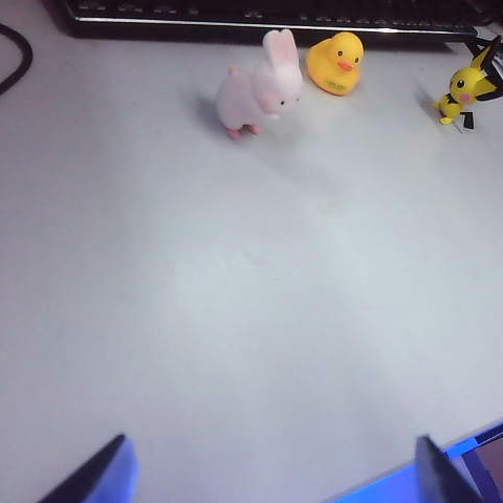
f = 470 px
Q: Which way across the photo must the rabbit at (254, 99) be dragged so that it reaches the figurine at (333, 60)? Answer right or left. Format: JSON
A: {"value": "right"}
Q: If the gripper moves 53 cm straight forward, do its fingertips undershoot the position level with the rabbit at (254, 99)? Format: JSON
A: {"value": false}
